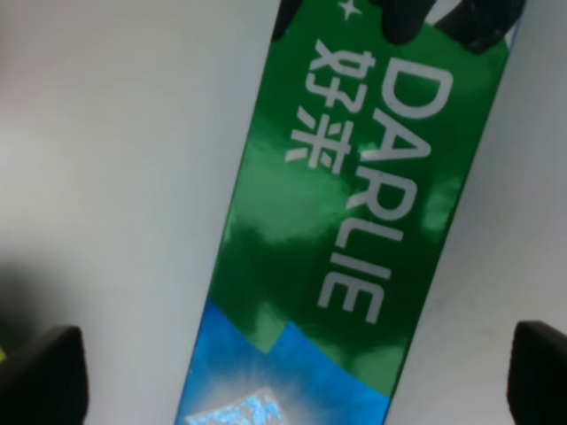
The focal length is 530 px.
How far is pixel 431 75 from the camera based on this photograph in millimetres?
126

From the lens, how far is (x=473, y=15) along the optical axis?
123mm

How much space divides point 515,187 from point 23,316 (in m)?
0.180

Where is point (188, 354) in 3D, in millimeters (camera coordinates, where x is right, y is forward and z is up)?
(-34, 195, -50)

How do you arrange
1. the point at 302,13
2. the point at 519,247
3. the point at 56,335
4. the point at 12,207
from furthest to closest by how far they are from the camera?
the point at 12,207 → the point at 519,247 → the point at 302,13 → the point at 56,335

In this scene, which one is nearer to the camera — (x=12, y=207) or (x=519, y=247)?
(x=519, y=247)

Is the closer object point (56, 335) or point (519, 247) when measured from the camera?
point (56, 335)

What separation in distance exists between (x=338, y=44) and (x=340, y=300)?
6.3 centimetres

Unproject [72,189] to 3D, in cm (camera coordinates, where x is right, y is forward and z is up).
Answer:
(-7.5, 19.3, 0.9)

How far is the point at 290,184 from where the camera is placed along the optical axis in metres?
0.134

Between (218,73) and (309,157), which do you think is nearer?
(309,157)

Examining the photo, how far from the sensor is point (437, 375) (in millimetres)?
181

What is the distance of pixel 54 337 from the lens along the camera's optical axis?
10.7cm

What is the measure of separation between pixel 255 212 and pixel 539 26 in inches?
4.07

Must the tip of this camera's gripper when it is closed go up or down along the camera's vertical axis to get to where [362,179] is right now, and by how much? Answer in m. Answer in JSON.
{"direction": "up", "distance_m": 0.040}

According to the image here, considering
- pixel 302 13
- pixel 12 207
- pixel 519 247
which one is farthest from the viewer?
pixel 12 207

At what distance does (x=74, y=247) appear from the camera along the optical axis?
19.6 cm

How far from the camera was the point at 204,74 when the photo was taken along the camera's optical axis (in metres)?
0.179

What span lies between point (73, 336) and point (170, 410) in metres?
0.099

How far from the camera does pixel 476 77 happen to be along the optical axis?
125 millimetres

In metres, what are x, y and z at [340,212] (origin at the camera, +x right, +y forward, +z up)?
(0.015, 0.133, 0.001)

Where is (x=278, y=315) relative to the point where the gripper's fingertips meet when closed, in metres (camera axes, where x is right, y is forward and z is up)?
(-0.006, 0.020, 0.005)

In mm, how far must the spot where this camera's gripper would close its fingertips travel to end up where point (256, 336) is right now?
25

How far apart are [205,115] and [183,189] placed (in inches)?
1.05

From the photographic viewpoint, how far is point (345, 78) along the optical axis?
5.07 inches

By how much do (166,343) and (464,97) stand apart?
13.3cm

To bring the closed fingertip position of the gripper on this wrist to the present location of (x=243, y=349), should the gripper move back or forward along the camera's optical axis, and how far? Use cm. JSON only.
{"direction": "forward", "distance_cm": 2.3}
